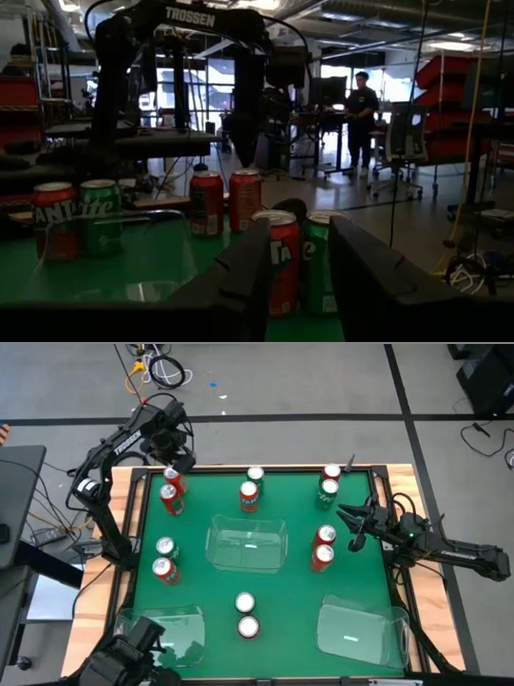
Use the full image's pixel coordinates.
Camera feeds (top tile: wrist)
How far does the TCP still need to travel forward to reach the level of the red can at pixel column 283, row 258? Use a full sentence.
The forward distance from the fingertips along the tool axis to the red can at pixel column 283, row 258 is 23.9 cm.
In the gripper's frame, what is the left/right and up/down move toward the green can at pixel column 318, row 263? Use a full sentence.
The horizontal and vertical correction to target the green can at pixel column 318, row 263 is 6.0 cm right and 18.5 cm down.
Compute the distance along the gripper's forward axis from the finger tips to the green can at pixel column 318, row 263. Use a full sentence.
Measured along the approach axis, the fingertips are short of the green can at pixel column 318, row 263 by 24.2 cm.
